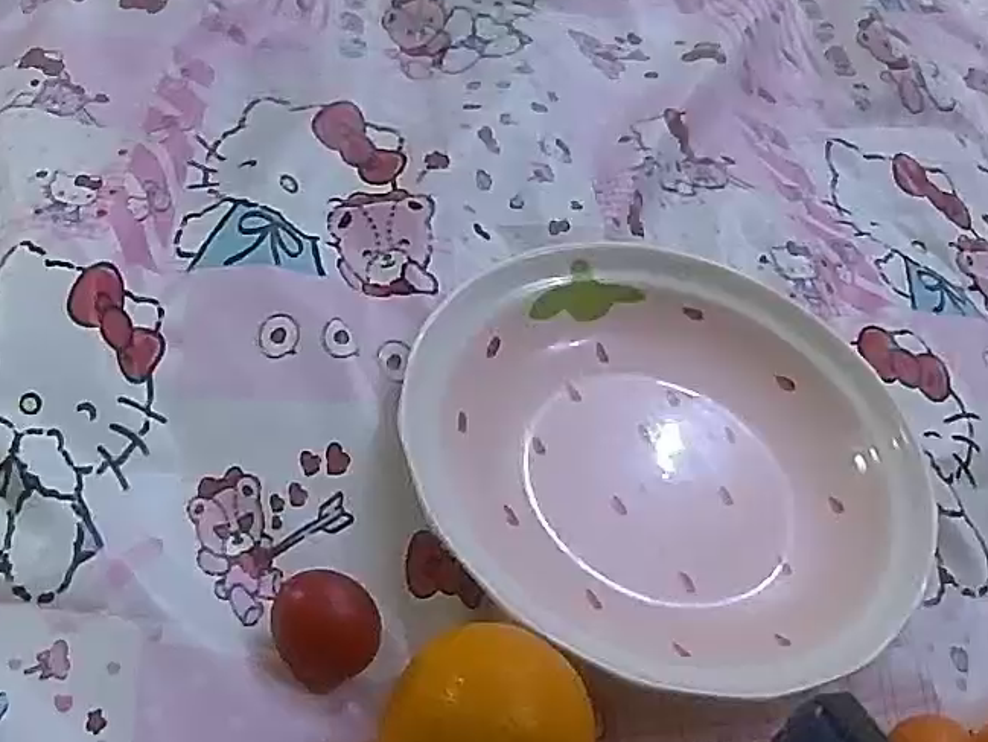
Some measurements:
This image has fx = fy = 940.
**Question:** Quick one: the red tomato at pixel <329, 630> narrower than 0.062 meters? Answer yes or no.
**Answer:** Yes.

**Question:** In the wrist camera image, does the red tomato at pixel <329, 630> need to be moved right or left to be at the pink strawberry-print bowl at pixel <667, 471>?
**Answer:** Right.

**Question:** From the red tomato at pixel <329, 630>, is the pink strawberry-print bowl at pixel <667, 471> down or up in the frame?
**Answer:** Up.

